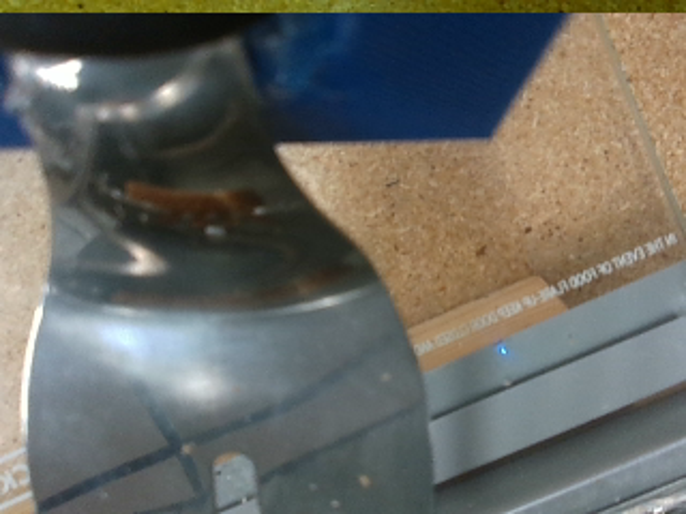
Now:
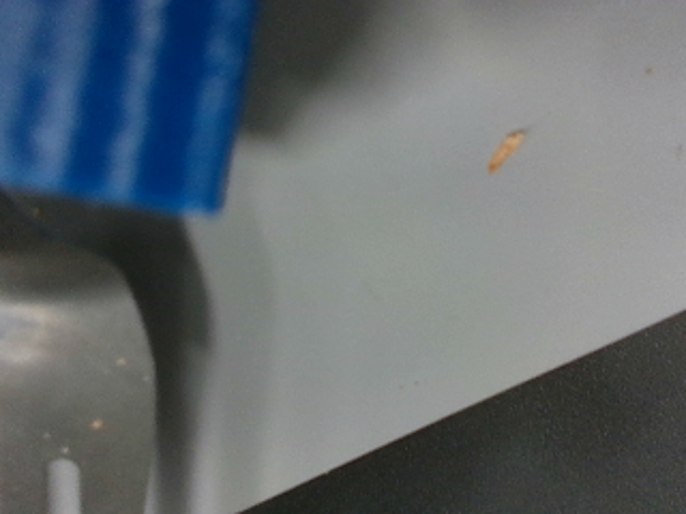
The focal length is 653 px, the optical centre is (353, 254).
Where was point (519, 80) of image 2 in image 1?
out of view
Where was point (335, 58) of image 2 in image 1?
out of view
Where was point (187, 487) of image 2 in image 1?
out of view
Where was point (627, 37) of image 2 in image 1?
out of view
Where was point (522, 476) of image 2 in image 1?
out of view
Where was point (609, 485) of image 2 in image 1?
out of view
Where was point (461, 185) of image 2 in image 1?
out of view
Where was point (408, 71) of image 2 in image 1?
out of view
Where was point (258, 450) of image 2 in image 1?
out of view
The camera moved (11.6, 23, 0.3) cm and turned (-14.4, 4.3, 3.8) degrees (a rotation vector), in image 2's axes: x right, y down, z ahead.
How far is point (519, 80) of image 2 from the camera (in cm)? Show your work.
Match in image 1: out of view, so can't triangulate
Depth ≈ 8.2 cm
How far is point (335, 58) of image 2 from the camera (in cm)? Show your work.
Match in image 1: out of view, so can't triangulate
Depth ≈ 7.8 cm
